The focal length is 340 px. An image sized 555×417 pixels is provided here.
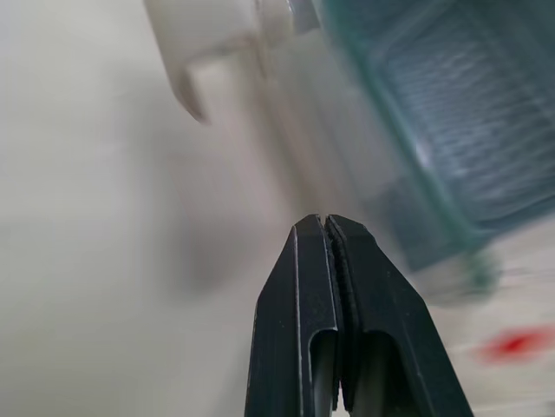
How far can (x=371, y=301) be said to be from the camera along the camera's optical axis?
2.42 inches

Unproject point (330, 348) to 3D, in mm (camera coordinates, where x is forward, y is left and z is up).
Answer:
(58, -10, -24)

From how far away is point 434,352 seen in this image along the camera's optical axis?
5.5 centimetres

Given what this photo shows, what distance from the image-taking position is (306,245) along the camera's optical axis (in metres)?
0.075

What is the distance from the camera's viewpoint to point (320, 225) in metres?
0.086

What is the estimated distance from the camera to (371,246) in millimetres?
73

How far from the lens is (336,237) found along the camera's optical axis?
0.259 feet

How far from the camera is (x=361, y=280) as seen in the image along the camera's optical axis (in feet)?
0.214

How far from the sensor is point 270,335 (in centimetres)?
5.8

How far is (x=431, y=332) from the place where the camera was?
0.058 m

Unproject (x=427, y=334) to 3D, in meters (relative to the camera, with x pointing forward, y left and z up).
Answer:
(0.058, -0.026, -0.021)

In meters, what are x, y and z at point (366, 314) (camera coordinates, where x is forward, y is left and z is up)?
(0.059, -0.016, -0.018)
